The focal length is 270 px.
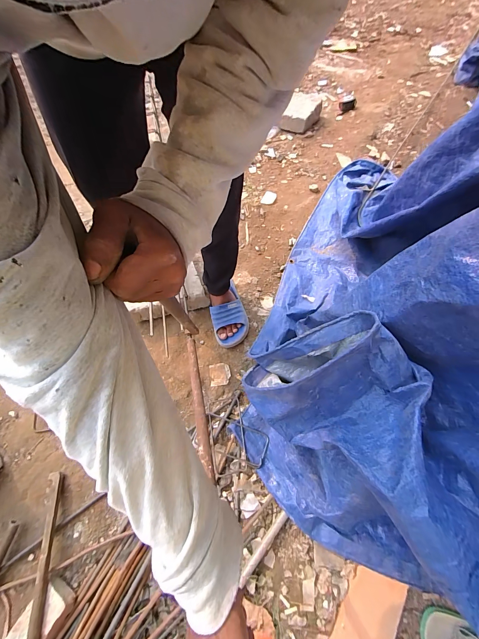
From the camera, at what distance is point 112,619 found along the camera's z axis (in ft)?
1.96

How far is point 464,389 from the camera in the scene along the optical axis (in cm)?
54.6

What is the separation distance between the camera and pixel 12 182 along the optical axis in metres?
0.14

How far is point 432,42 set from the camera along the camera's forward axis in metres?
1.61

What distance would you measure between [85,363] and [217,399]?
664mm

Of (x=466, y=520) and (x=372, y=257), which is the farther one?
(x=372, y=257)

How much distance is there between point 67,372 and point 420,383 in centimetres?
54.6

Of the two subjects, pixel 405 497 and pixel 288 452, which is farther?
pixel 288 452

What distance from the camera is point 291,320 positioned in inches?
32.65

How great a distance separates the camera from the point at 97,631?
1.925 feet

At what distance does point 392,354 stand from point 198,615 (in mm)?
452

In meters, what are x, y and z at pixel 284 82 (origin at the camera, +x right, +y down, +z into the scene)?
(0.041, -0.214, 0.244)

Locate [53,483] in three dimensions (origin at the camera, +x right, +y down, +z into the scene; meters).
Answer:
(-0.481, 0.425, 0.699)

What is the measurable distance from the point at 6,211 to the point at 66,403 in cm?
12.5

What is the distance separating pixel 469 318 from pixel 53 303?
0.53 m

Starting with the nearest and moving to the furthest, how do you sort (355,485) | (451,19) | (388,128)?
(355,485), (388,128), (451,19)

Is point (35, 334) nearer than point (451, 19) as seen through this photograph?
Yes

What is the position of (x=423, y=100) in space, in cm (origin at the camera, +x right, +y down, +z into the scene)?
(95.0, -113.4, 139.5)

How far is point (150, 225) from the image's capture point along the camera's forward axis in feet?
0.69

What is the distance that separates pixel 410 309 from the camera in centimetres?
48.3

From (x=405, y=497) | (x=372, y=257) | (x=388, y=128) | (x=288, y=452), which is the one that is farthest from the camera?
(x=388, y=128)

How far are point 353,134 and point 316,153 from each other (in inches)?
8.78

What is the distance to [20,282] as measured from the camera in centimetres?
14.7
